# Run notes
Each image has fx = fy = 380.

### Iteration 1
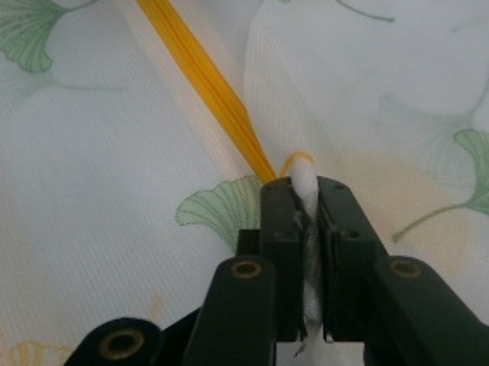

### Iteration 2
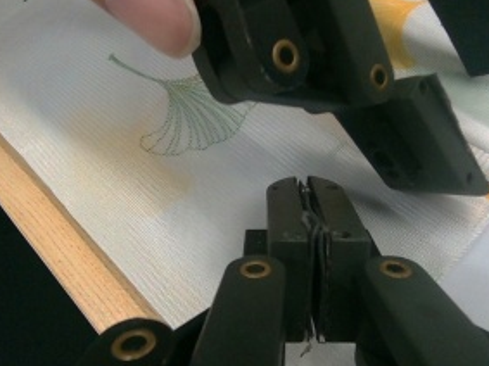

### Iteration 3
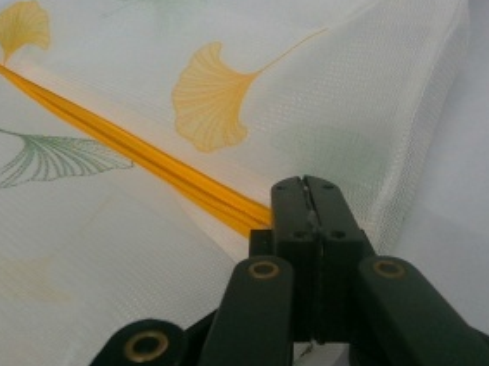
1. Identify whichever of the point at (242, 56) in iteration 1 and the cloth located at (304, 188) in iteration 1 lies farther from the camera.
Probably the point at (242, 56) in iteration 1.
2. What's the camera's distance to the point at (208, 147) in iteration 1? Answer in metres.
Looks like 0.134 m.
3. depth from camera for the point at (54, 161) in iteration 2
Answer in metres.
0.139 m or so.
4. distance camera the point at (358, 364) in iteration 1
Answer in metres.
0.081 m.
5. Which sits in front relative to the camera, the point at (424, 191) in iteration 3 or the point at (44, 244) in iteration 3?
Should be the point at (424, 191) in iteration 3.
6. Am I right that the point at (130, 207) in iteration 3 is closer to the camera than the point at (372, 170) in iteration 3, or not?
no
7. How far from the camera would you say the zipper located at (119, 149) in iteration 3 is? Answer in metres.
It's 0.140 m away.
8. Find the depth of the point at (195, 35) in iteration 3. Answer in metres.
It's 0.163 m away.
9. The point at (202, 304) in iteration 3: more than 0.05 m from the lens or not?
yes
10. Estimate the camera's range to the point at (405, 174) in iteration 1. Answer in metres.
0.125 m.
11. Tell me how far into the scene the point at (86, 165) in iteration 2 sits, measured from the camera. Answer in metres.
Somewhere near 0.136 m.
